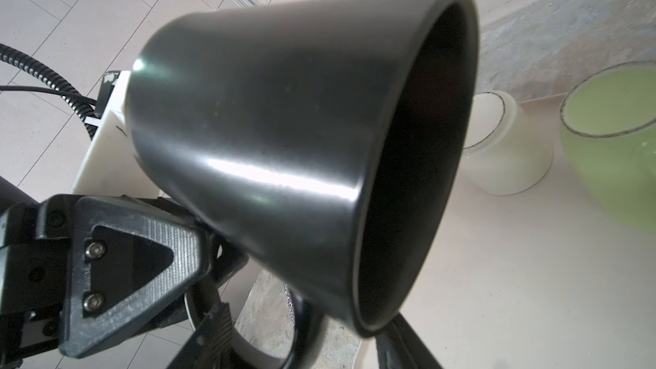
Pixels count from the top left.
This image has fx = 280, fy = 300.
### how much distance between gripper fingers and the white mug
27.5 cm.

